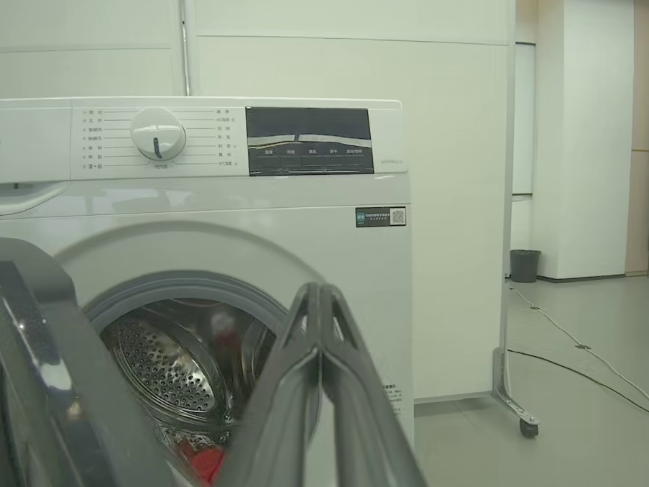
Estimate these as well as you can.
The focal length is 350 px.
The straight-line distance between the white washing machine at pixel (167, 200) and the dark bin at pixel (523, 266) is three hundred forty-one centimetres.
Measured from the camera, the white washing machine at pixel (167, 200) is forty centimetres away.
The distance separating point (120, 461) and point (448, 85) is roughly one hundred seventeen centimetres.
Out of point (569, 11) and point (463, 402), closest to the camera is point (463, 402).
